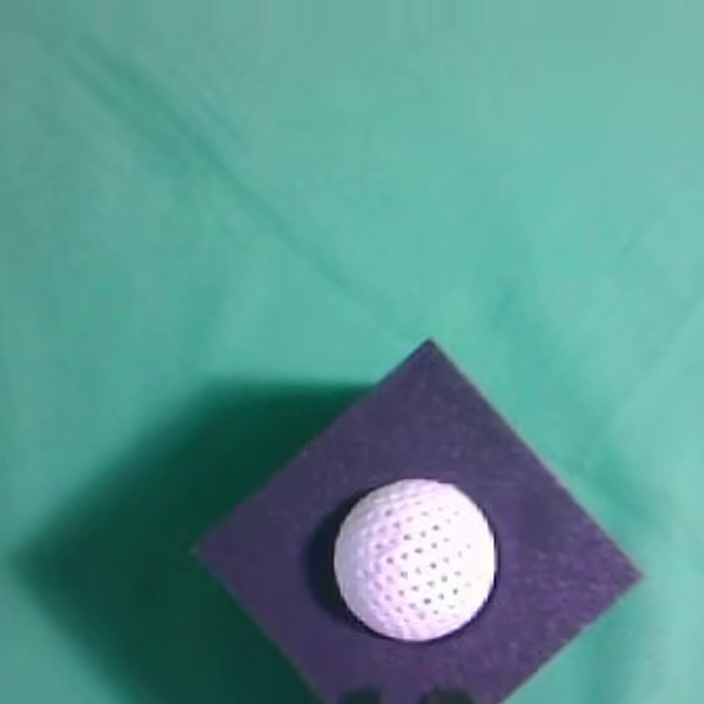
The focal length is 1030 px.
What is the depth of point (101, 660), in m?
0.35
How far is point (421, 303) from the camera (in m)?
0.36
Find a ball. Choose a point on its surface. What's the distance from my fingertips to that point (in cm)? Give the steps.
Where the fingertips would meet: at (398, 682), depth ≈ 12.1 cm
Ball: at (415, 560), depth ≈ 25.6 cm
Forward = object depth − fingertip depth = 25.6 − 12.1 = 13.5 cm
Right of the fingertips ≈ 0.3 cm
Down from the fingertips ≈ -0.2 cm
Total distance = √(forward² + right² + down²) = √(13.5² + 0.3² + (-0.2)²) = 13.5 cm
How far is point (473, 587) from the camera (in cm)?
25.9
